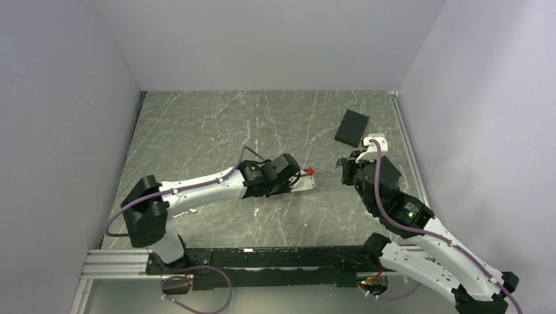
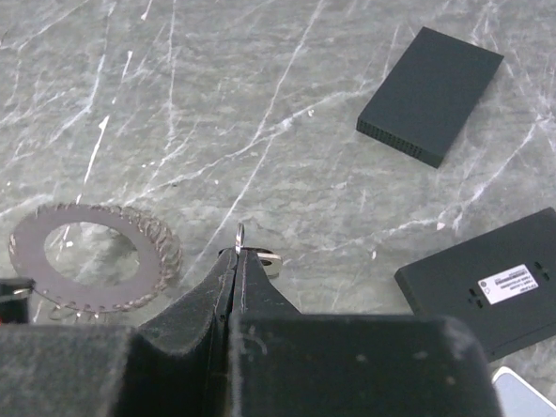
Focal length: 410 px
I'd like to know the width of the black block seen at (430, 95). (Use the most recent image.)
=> Approximately 3.9 in
